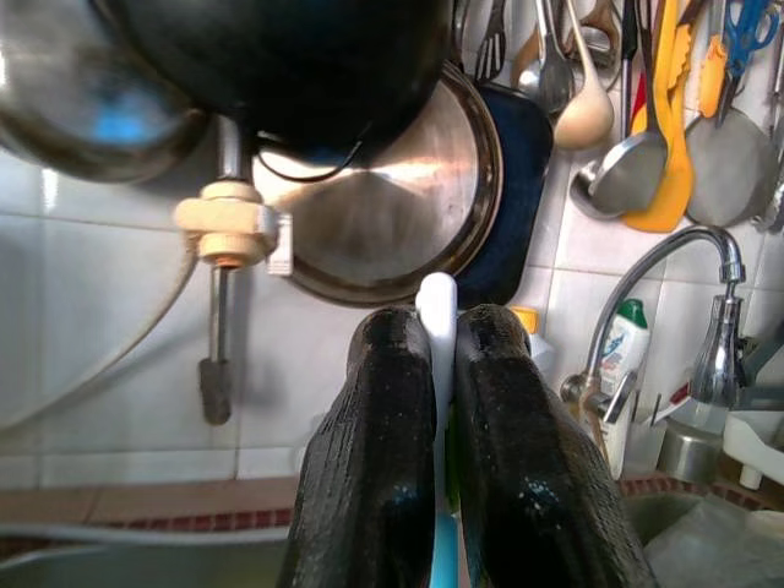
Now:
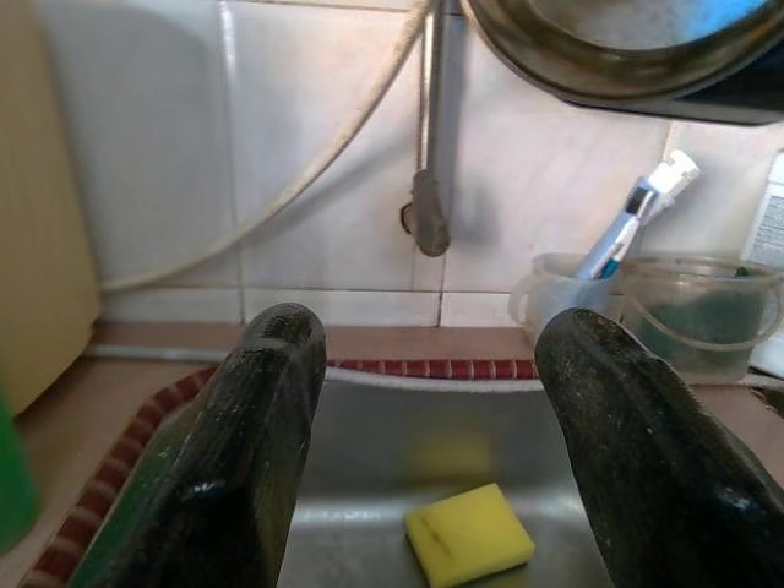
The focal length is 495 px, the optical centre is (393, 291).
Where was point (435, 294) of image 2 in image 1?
[232, 451]
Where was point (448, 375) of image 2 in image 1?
[232, 526]
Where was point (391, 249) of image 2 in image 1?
[190, 413]
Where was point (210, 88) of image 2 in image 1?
[26, 284]
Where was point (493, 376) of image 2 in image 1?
[271, 523]
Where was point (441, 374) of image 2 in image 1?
[225, 526]
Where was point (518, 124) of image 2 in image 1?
[297, 314]
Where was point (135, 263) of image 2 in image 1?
out of view
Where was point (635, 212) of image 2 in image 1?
hidden
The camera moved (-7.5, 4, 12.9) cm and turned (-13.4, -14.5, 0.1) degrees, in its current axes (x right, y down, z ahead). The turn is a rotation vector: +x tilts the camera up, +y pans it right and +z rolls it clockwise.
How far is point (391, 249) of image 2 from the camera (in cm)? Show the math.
In image 1: (190, 413)
Lens distortion: small
Corrected for the turn = (190, 413) rotated by (13.4, 14.5, -0.1) degrees = (329, 291)
Shift in x = 329 - 391 = -62 px
Pixels from centre = 329 - 393 = -64 px
Depth = (focal length * move right - pixels from centre * move ahead) / shift = (495 * (-7.5) - (-64) * 12.9) / (-62) = (-3712.5 - (-825.6)) / (-62) = -2886.9 / (-62) = 46.6 cm
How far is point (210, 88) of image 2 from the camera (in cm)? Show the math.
In image 1: (26, 284)
Lens distortion: small
Corrected for the turn = (26, 284) rotated by (13.4, 14.5, -0.1) degrees = (185, 175)
Shift in y = 175 - 88 = 87 px
Pixels from centre = 175 - 291 = -116 px
Depth = (focal length * move down - pixels from centre * move ahead) / shift = (495 * 4 - (-116) * 12.9) / 87 = (1980 - (-1496.4)) / 87 = 3476.4 / 87 = 40.0 cm
